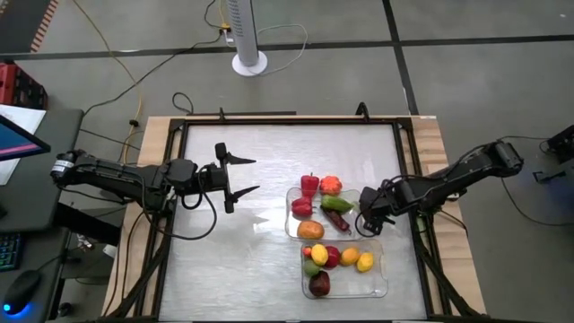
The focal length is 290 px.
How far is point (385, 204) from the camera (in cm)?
77.9
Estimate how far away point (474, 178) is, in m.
0.776
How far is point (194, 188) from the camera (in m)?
0.722
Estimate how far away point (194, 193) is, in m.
0.733
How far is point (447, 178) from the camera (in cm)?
71.0
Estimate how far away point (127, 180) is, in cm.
71.6
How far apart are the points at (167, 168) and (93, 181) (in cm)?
28.3
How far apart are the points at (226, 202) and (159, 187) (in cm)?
16.9
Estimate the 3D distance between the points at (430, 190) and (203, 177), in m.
0.576
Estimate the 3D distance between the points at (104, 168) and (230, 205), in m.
0.321
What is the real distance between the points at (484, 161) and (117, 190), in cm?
97.4
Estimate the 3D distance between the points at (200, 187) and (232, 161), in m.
0.106
